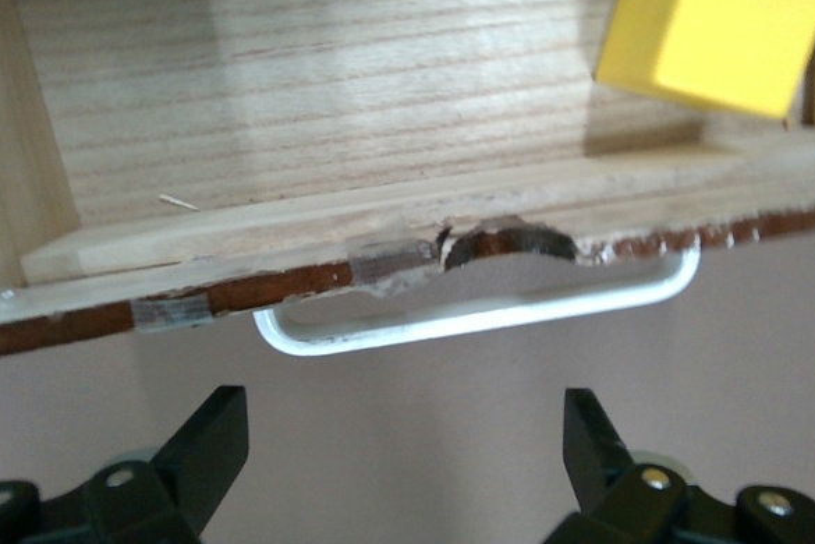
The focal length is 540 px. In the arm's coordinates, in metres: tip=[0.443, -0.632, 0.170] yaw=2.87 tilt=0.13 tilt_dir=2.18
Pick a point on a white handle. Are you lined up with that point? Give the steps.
White handle: at (293, 338)
Spot straight below the gripper: (396, 310)
Offset right in the picture ~ -0.038 m
Offset up in the picture ~ 0.013 m (measured in the arm's xy plane; from this camera angle, the point appears below the landing spot)
Picture right, in the arm's axes = (cos(yaw), sin(yaw)) = (cos(2.87), sin(2.87)) = (-0.963, 0.268)
Picture up, in the arm's axes = (-sin(yaw), cos(yaw)) = (-0.268, -0.963)
Move = offset right * picture right + offset up * picture up = -0.038 * (-0.963, 0.268) + 0.013 * (-0.268, -0.963) = (0.033, -0.023) m
Goal = tip + move = (0.443, -0.632) + (0.033, -0.023) = (0.476, -0.655) m
Distance to move = sqrt(0.033**2 + (-0.023)**2) = 0.040 m
Lined up (within 0.02 m)? 0.040 >= 0.02, so no
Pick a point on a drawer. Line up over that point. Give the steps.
Drawer: at (259, 80)
Spot straight below the gripper: (396, 310)
Offset right in the picture ~ -0.048 m
Offset up in the picture ~ 0.105 m
Picture right, in the arm's axes = (cos(yaw), sin(yaw)) = (cos(2.87), sin(2.87)) = (-0.963, 0.268)
Picture up, in the arm's axes = (-sin(yaw), cos(yaw)) = (-0.268, -0.963)
Move = offset right * picture right + offset up * picture up = -0.048 * (-0.963, 0.268) + 0.105 * (-0.268, -0.963) = (0.018, -0.114) m
Goal = tip + move = (0.443, -0.632) + (0.018, -0.114) = (0.461, -0.746) m
Distance to move = sqrt(0.018**2 + (-0.114)**2) = 0.115 m
Lined up before the move (within 0.02 m)? 0.115 >= 0.02, so no
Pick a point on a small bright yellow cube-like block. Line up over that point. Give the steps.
Small bright yellow cube-like block: at (720, 10)
Spot straight below the gripper: (396, 310)
Offset right in the picture ~ 0.101 m
Offset up in the picture ~ 0.121 m
Picture right, in the arm's axes = (cos(yaw), sin(yaw)) = (cos(2.87), sin(2.87)) = (-0.963, 0.268)
Picture up, in the arm's axes = (-sin(yaw), cos(yaw)) = (-0.268, -0.963)
Move = offset right * picture right + offset up * picture up = 0.101 * (-0.963, 0.268) + 0.121 * (-0.268, -0.963) = (-0.130, -0.089) m
Goal = tip + move = (0.443, -0.632) + (-0.130, -0.089) = (0.313, -0.721) m
Distance to move = sqrt((-0.130)**2 + (-0.089)**2) = 0.158 m
Lined up before the move (within 0.02 m)? 0.158 >= 0.02, so no
